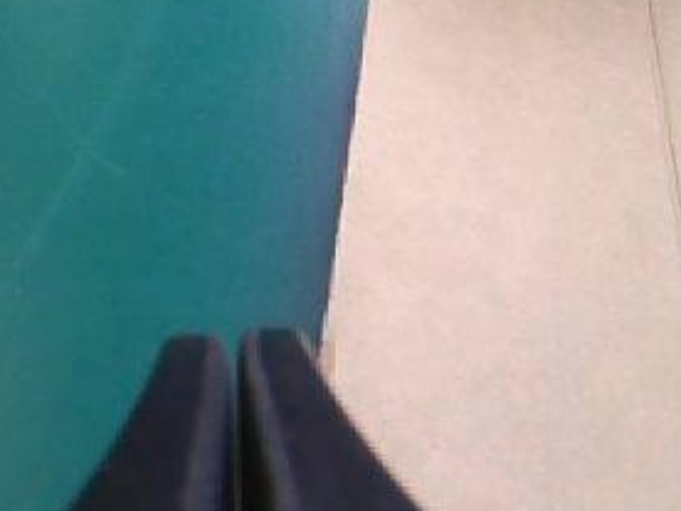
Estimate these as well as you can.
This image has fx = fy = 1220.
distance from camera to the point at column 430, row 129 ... 352 mm.
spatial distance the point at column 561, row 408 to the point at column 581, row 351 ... 18 mm.
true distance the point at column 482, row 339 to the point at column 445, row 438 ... 30 mm.
